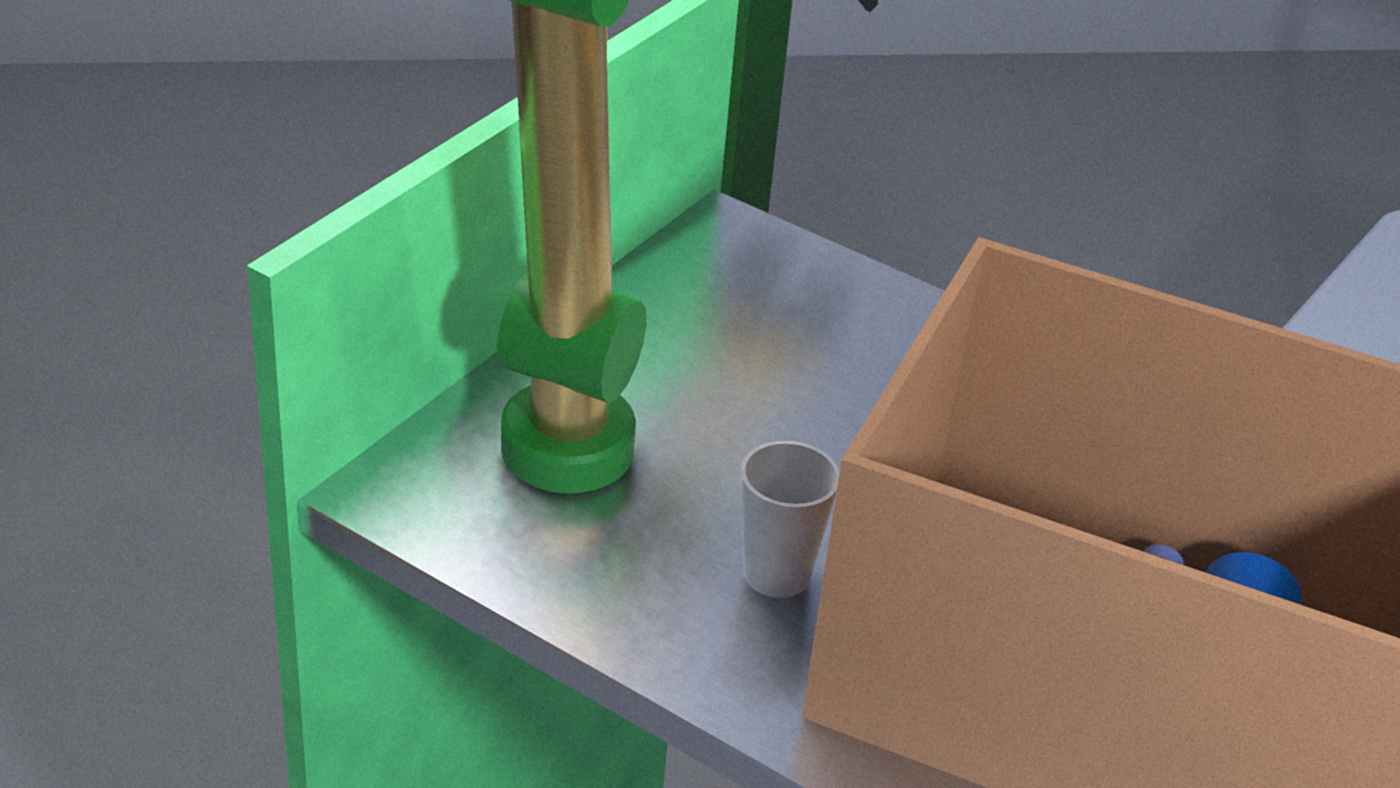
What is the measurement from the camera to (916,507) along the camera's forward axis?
1.17m

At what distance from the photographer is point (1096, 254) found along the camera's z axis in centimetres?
341.6

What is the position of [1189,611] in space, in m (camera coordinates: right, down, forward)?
(0.272, 0.121, 1.132)

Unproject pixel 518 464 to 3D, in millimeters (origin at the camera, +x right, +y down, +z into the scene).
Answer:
(-130, 51, 1459)

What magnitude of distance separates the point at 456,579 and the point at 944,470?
1.192 feet

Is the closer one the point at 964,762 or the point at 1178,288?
the point at 964,762

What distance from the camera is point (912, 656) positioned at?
1.24m

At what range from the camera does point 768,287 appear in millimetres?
1679

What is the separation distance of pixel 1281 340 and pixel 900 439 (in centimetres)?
25.5

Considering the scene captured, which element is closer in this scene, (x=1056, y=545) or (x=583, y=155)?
(x=1056, y=545)

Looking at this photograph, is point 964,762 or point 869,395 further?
point 869,395

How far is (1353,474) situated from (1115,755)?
273 millimetres

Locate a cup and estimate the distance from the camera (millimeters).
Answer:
(781, 526), 1345 millimeters

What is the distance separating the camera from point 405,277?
1436 mm

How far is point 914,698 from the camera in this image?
1261 millimetres

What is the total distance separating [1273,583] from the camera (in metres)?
1.35

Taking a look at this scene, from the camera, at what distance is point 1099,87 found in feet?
12.65

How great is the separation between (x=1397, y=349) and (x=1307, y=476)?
1.22m
